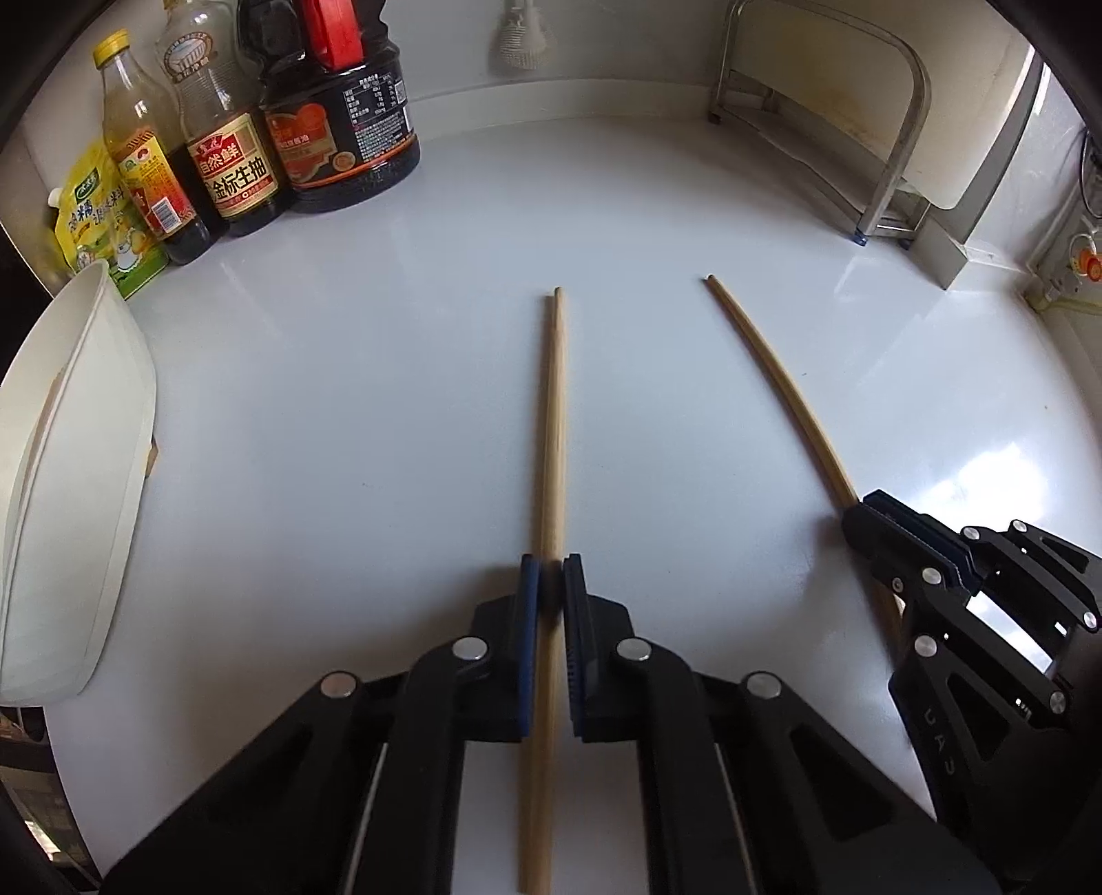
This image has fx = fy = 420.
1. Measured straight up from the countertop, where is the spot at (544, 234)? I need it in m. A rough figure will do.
0.00 m.
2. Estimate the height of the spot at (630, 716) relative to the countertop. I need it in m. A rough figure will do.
0.05 m.
